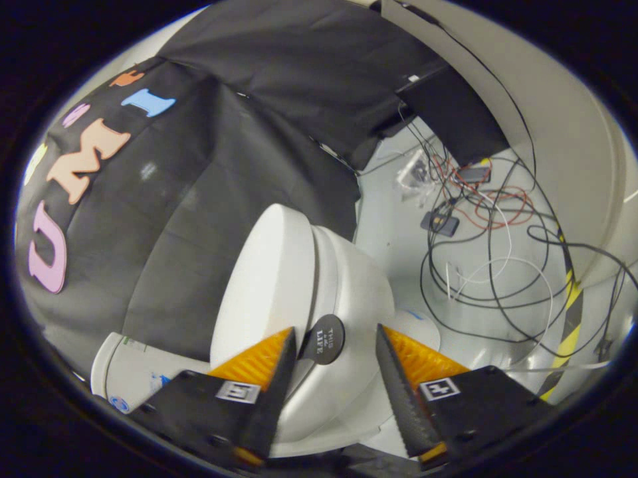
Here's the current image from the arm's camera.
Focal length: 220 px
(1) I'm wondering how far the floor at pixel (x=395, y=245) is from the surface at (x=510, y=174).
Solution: roughly 0.440 m
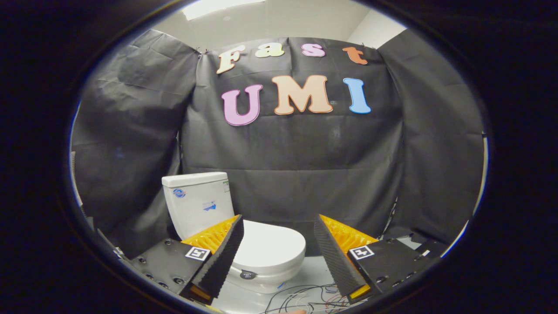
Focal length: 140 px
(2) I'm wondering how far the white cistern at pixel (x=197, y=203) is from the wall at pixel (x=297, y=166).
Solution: roughly 0.583 m
